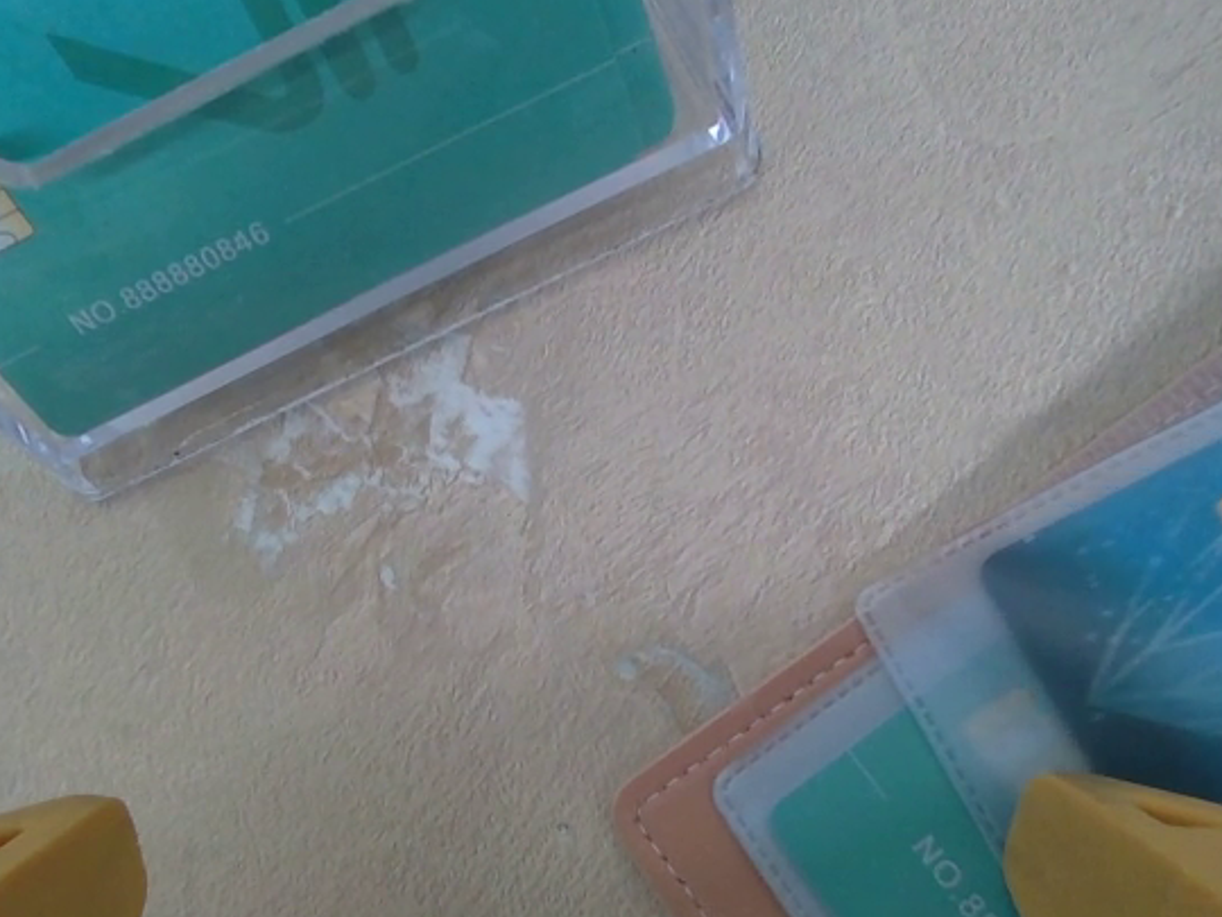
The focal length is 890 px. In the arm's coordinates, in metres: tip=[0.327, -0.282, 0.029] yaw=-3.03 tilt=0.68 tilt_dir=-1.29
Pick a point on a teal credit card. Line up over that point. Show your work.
Teal credit card: pixel (847, 813)
Where the gripper would land: (582, 806)
Offset right in the image ≈ 0.030 m
Offset up in the image ≈ 0.001 m
Image right, in the arm's axes = (cos(yaw), sin(yaw)) = (cos(-3.03), sin(-3.03)) = (-0.994, -0.111)
Image up, in the arm's axes = (-sin(yaw), cos(yaw)) = (0.111, -0.994)
Move = offset right · image right + offset up · image up = 0.030 · (-0.994, -0.111) + 0.001 · (0.111, -0.994) = (-0.030, -0.004) m
Target = tip + move = (0.327, -0.282) + (-0.030, -0.004) = (0.297, -0.286) m
Length of the move = √((-0.030)² + (-0.004)²) = 0.030 m
Lined up before the move (within 0.02 m)? 0.030 ≥ 0.02, so no
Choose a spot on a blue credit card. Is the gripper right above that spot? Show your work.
Blue credit card: pixel (1148, 603)
Where the gripper would land: (582, 806)
Offset right in the image ≈ 0.061 m
Offset up in the image ≈ 0.023 m
Image right, in the arm's axes = (cos(yaw), sin(yaw)) = (cos(-3.03), sin(-3.03)) = (-0.994, -0.111)
Image up, in the arm's axes = (-sin(yaw), cos(yaw)) = (0.111, -0.994)
Move = offset right · image right + offset up · image up = 0.061 · (-0.994, -0.111) + 0.023 · (0.111, -0.994) = (-0.058, -0.030) m
Target = tip + move = (0.327, -0.282) + (-0.058, -0.030) = (0.269, -0.312) m
Length of the move = √((-0.058)² + (-0.030)²) = 0.065 m
Lined up (within 0.02 m)? 0.065 ≥ 0.02, so no
